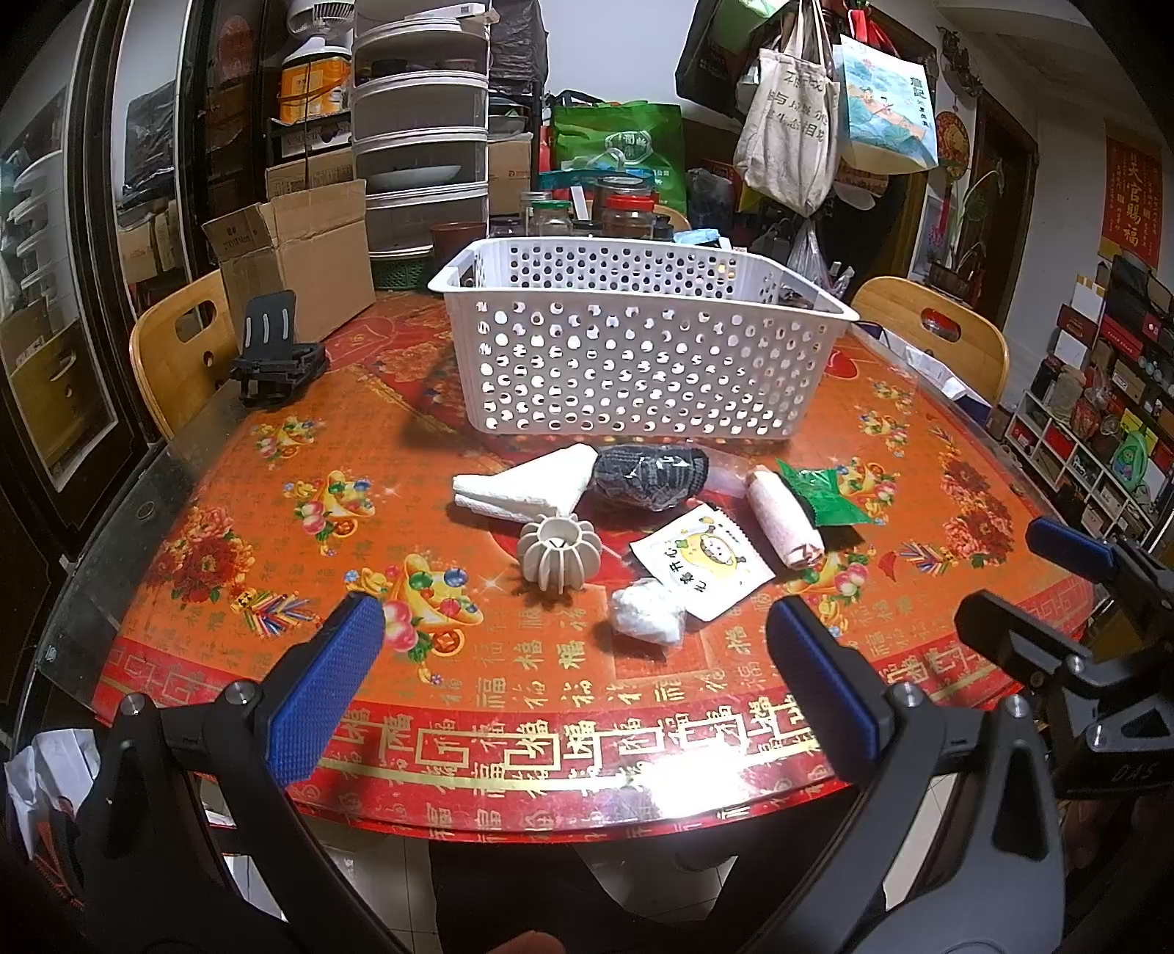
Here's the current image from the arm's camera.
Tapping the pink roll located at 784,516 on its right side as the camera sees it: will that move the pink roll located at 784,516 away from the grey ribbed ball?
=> No
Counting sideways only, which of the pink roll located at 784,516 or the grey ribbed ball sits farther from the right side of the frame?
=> The grey ribbed ball
